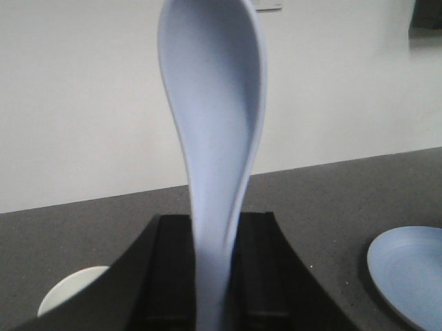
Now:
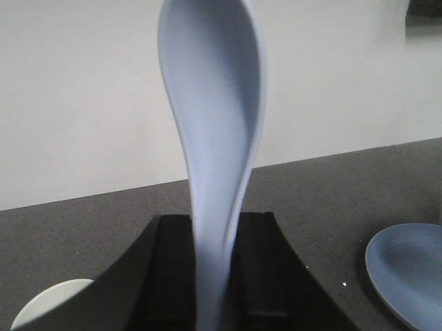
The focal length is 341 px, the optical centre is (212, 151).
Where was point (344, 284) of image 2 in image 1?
[346, 283]
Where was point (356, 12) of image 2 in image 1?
[360, 25]
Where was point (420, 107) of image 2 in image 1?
[425, 116]
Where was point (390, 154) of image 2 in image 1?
[395, 162]
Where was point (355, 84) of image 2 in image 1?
[360, 93]
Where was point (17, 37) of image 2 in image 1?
[43, 49]
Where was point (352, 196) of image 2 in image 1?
[357, 201]
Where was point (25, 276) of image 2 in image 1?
[46, 270]
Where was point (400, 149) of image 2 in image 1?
[406, 157]
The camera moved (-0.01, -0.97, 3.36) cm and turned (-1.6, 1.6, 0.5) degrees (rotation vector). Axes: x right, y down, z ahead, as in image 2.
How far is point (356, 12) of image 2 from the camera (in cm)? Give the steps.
Same point in image 1: (360, 25)
Lens distortion: small
Without the rotation = (360, 25) rotated by (1.6, -1.6, -0.5) degrees = (349, 14)
Disparity in x = 349 - 356 = -7 px, too small to triangulate
Estimated depth ≈ 67.7 cm
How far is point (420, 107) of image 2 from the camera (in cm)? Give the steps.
Same point in image 1: (425, 116)
Lens distortion: small
Without the rotation = (425, 116) rotated by (1.6, -1.6, -0.5) degrees = (412, 105)
Disparity in x = 412 - 420 = -8 px, too small to triangulate
Estimated depth ≈ 83.0 cm
